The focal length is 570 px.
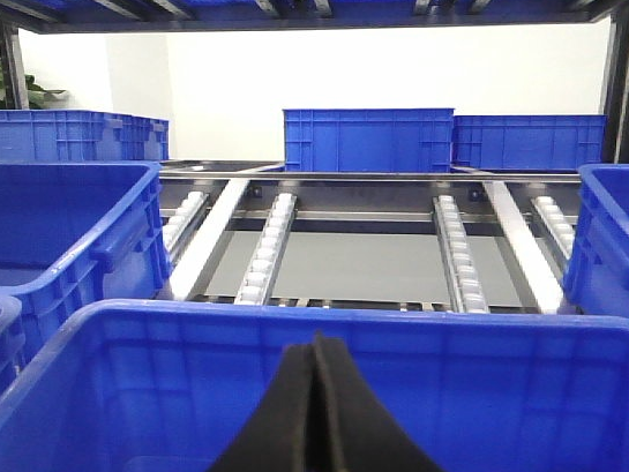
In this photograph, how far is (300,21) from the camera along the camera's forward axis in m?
1.958

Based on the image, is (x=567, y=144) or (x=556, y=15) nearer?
(x=567, y=144)

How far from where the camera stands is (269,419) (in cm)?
8.4

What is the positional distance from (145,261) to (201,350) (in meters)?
0.289

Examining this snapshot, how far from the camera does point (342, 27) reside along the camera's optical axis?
197.6cm

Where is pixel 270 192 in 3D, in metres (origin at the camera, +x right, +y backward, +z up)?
(-0.086, -1.105, 0.086)

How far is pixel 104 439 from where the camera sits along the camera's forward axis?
1.542 feet

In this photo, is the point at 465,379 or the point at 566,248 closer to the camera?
the point at 465,379

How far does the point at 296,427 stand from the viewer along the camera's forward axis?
8.2 centimetres

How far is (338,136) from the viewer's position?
145.8cm

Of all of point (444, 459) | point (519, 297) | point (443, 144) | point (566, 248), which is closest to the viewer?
point (444, 459)

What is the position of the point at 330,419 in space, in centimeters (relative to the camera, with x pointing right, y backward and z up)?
(0.2, -8.5, -2.7)

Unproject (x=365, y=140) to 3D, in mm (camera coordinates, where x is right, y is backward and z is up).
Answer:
(130, -1456, 246)

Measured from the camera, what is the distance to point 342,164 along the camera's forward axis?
4.845 feet

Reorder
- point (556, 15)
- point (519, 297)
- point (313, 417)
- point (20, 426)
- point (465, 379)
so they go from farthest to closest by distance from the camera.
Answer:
point (556, 15) > point (519, 297) > point (465, 379) > point (20, 426) > point (313, 417)

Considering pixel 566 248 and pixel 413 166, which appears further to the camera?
pixel 413 166

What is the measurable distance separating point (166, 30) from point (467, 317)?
1857mm

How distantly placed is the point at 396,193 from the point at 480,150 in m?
0.782

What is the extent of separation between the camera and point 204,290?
0.817 m

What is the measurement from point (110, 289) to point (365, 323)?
0.313m

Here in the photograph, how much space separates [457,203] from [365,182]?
178 millimetres

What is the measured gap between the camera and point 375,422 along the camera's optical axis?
83 mm

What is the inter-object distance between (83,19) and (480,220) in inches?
64.59
